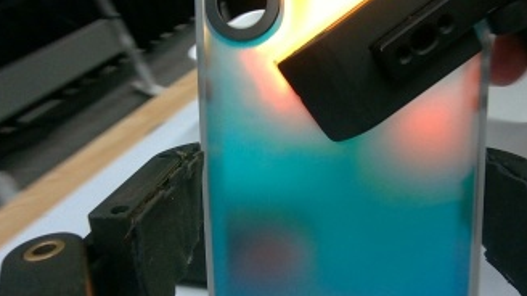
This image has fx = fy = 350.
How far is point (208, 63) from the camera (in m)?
0.084
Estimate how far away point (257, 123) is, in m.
0.084
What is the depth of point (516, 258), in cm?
7.9
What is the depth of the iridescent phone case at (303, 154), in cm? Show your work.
True size ≈ 6.7 cm
Endpoints: (208, 154), (479, 154)
Size in pixels = 479 − 208 = 271 px
Distance from the camera = focal length × true size / size in pixels = 350 × 6.7 / 271 = 8.7 cm
